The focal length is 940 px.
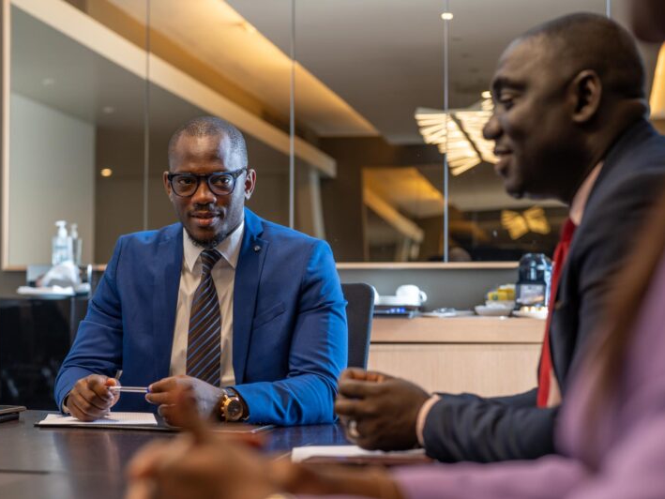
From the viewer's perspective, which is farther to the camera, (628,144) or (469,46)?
(469,46)

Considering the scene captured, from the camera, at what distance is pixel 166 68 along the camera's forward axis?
195 inches

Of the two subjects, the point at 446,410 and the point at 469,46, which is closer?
the point at 446,410

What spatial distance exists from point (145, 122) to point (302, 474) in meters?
4.44

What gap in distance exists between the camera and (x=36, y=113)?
4966 mm

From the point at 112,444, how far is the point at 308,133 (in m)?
3.35

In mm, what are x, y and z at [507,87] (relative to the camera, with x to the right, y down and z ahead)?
(249, -230, 1336)

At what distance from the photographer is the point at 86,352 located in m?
2.34

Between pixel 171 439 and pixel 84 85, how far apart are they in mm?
3623

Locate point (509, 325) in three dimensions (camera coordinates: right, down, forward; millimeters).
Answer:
(771, 329, 4089)

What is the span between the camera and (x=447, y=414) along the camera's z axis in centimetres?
125

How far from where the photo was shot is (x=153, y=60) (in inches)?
196

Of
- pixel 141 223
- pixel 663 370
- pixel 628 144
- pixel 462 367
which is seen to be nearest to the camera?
pixel 663 370

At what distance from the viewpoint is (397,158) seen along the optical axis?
470cm

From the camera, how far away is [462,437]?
120 centimetres

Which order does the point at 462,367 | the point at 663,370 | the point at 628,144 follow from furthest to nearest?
the point at 462,367 > the point at 628,144 > the point at 663,370

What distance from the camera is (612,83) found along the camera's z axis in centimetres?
125

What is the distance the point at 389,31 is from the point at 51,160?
6.23ft

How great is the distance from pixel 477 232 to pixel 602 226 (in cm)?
353

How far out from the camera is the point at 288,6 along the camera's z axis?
189 inches

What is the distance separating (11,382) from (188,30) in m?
1.98

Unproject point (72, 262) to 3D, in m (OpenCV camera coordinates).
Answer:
(-1.34, 0.07, 4.86)

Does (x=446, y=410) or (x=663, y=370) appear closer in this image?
(x=663, y=370)
